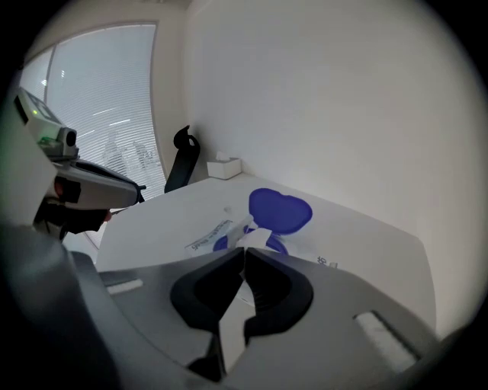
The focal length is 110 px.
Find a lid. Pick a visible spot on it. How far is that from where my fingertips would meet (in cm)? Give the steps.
Where the fingertips would meet: at (239, 246), depth ≈ 10.7 cm
Lid: at (280, 210), depth ≈ 19.0 cm
Forward = object depth - fingertip depth = 19.0 - 10.7 = 8.3 cm
Right of the fingertips ≈ 6.6 cm
Down from the fingertips ≈ -2.3 cm
Distance = sqrt(forward^2 + right^2 + down^2) = sqrt(8.3^2 + 6.6^2 + (-2.3)^2) = 10.9 cm
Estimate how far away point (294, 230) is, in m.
0.162
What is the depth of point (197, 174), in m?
0.995
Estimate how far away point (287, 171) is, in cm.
38.4
